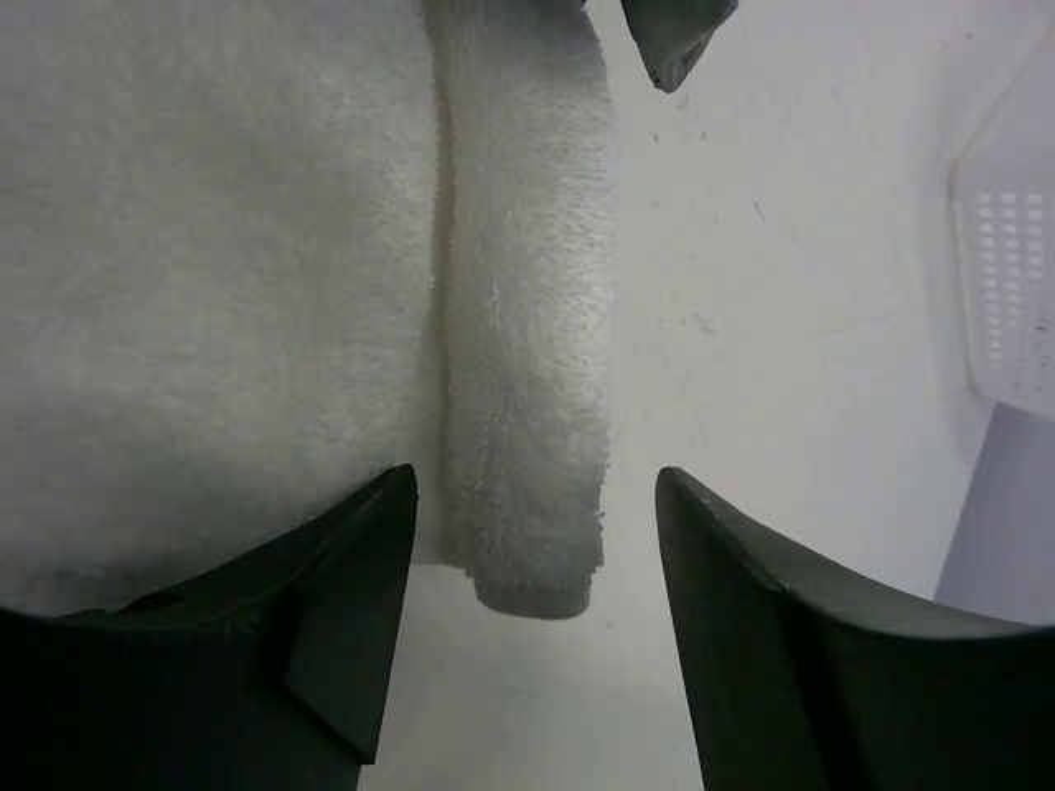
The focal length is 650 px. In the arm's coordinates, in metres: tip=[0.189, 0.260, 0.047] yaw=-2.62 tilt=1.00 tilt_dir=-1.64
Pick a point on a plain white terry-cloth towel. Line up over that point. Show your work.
Plain white terry-cloth towel: at (305, 229)
Spot straight below the gripper: (534, 483)
Offset right in the image ≈ -0.040 m
Offset up in the image ≈ 0.057 m
Image right, in the arm's axes = (cos(yaw), sin(yaw)) = (cos(-2.62), sin(-2.62)) = (-0.867, -0.498)
Image up, in the arm's axes = (-sin(yaw), cos(yaw)) = (0.498, -0.867)
Move = offset right × image right + offset up × image up = -0.040 × (-0.867, -0.498) + 0.057 × (0.498, -0.867) = (0.063, -0.029) m
Target = tip + move = (0.189, 0.260) + (0.063, -0.029) = (0.252, 0.231) m
Distance to move = √(0.063² + (-0.029)²) = 0.069 m
Lined up to begin with (within 0.02 m)? 0.069 ≥ 0.02, so no
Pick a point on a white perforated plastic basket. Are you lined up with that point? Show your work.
White perforated plastic basket: at (1006, 177)
Spot straight below the gripper: (534, 483)
Offset right in the image ≈ 0.364 m
Offset up in the image ≈ 0.130 m
Image right, in the arm's axes = (cos(yaw), sin(yaw)) = (cos(-2.62), sin(-2.62)) = (-0.867, -0.498)
Image up, in the arm's axes = (-sin(yaw), cos(yaw)) = (0.498, -0.867)
Move = offset right × image right + offset up × image up = 0.364 × (-0.867, -0.498) + 0.130 × (0.498, -0.867) = (-0.251, -0.294) m
Target = tip + move = (0.189, 0.260) + (-0.251, -0.294) = (-0.062, -0.034) m
Distance to move = √((-0.251)² + (-0.294)²) = 0.387 m
Lined up (within 0.02 m)? 0.387 ≥ 0.02, so no
